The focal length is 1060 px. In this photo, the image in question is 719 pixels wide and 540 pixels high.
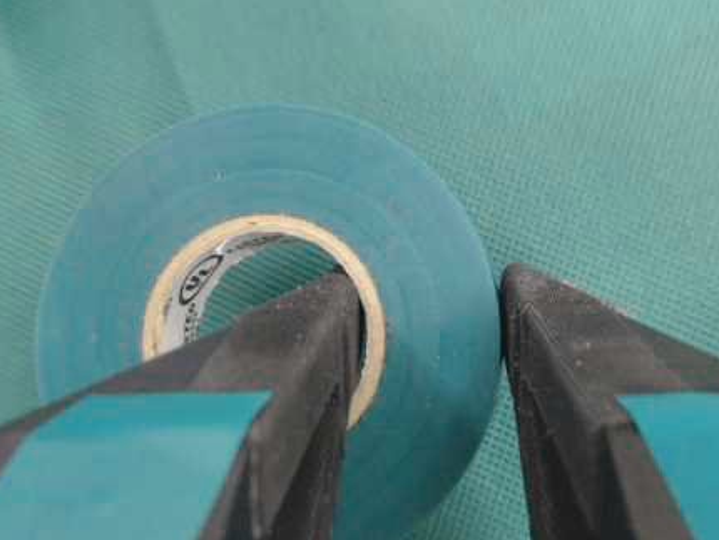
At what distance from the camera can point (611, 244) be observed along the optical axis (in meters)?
0.19

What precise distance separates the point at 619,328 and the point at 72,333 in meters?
0.08

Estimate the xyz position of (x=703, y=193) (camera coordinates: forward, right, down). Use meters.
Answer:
(0.185, 0.060, -0.013)

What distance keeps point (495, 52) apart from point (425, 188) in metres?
0.05

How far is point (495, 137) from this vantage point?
0.19 metres

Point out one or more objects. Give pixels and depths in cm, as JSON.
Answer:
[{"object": "teal tape roll", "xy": [433, 303], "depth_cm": 15.5}]

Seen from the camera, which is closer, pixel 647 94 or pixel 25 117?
pixel 647 94

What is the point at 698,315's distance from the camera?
18.4cm

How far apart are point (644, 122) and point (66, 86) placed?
111mm

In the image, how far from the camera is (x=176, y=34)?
8.22 inches

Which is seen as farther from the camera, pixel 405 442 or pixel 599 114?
pixel 599 114

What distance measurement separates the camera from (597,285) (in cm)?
18.8

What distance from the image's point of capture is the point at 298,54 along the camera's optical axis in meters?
0.20

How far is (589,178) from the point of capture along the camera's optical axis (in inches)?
7.47

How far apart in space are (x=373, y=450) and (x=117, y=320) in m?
0.04

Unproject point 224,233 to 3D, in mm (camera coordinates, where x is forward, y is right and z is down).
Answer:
(156, -19, -5)

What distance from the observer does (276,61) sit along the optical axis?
20.4cm

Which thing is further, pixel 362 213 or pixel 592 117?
pixel 592 117
